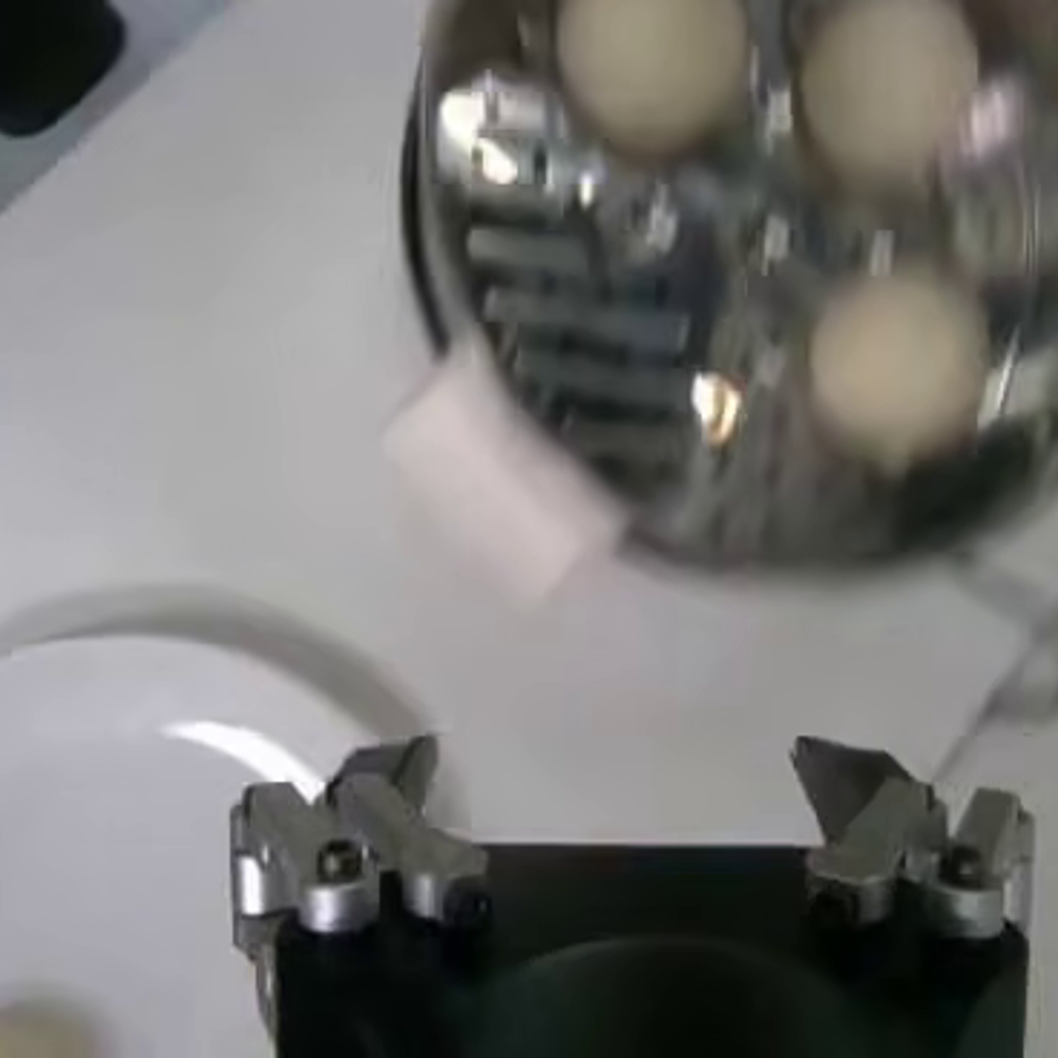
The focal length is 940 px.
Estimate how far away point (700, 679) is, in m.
0.549
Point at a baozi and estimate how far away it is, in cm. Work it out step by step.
Location: (901, 357)
Opposite edges: (860, 285), (941, 447)
Size in pixels = √((941 - 860)² + (447 - 285)²) = 181 px
Physical size ≈ 7.4 cm
Distance from the camera = focal length · physical size / size in pixels = 940 · 7.4 / 181 = 38.4 cm
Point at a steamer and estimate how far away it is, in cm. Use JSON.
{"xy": [593, 320], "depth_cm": 38.3}
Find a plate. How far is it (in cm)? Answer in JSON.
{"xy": [21, 780], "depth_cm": 45.4}
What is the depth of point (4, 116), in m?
0.883
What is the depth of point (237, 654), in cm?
46.0
